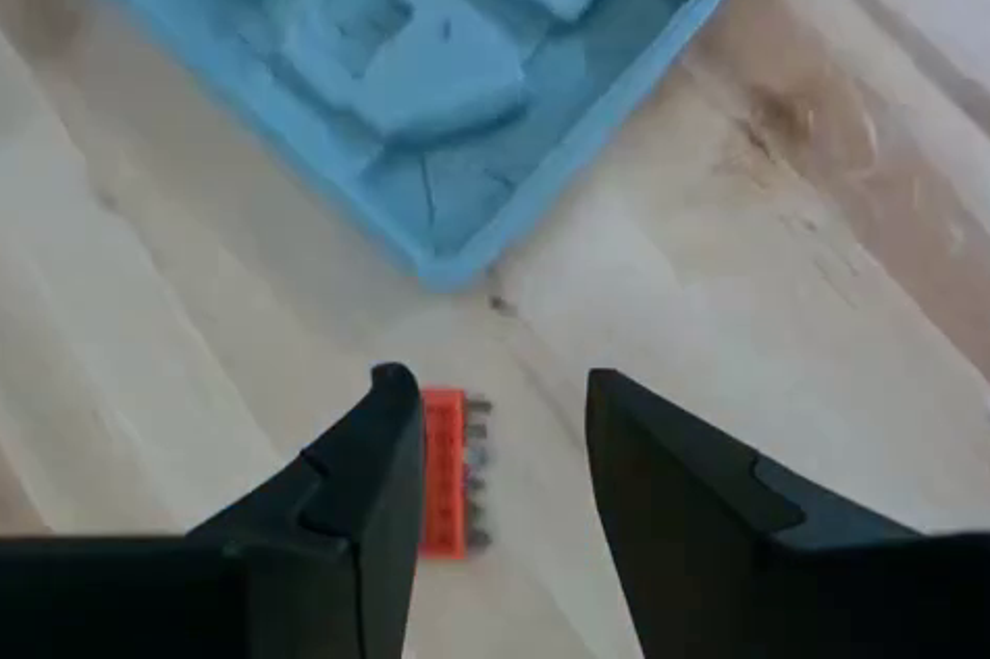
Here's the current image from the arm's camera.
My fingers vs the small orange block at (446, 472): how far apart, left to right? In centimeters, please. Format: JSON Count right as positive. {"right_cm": -1.3}
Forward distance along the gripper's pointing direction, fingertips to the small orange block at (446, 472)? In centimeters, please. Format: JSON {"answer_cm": 7.0}
